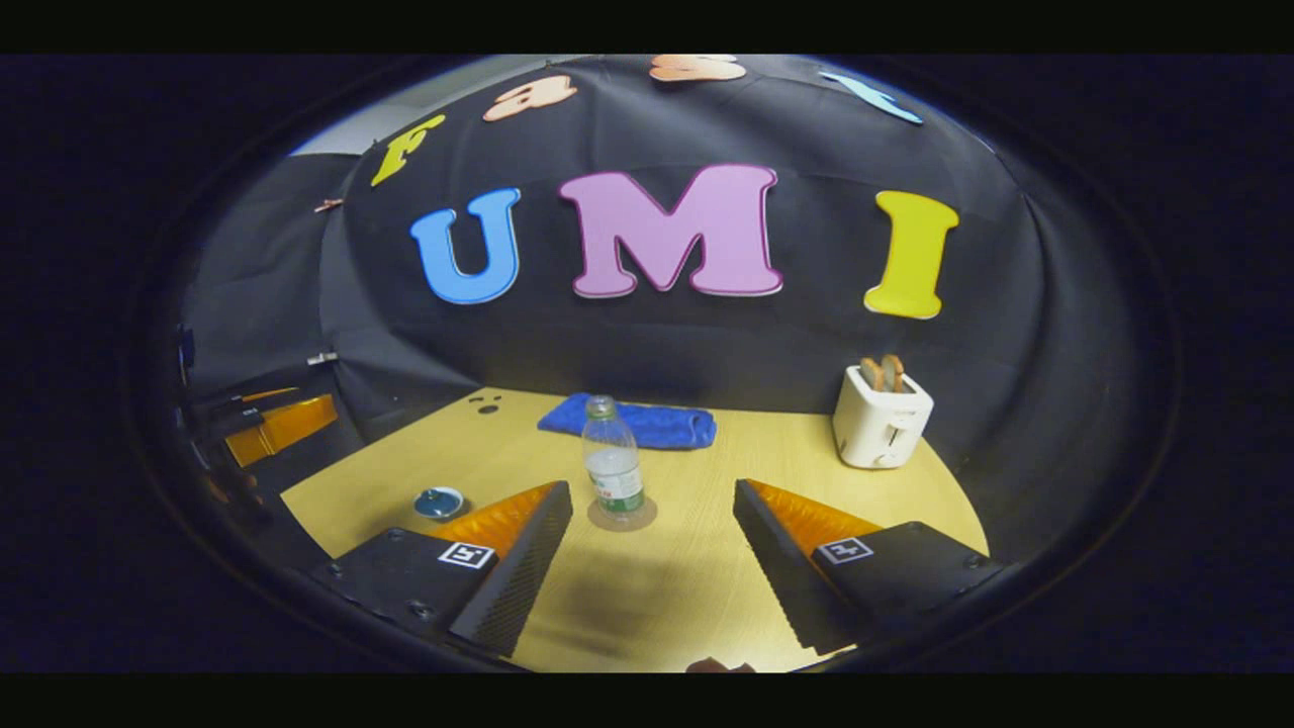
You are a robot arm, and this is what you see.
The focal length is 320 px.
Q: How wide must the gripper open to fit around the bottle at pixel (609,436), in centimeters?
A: Probably around 5.9 centimeters.
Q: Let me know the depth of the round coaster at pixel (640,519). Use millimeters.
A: Looks like 403 millimeters.
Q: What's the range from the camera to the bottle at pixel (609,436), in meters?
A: Roughly 0.329 meters.
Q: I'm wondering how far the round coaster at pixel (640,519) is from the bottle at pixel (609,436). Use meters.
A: Looks like 0.174 meters.
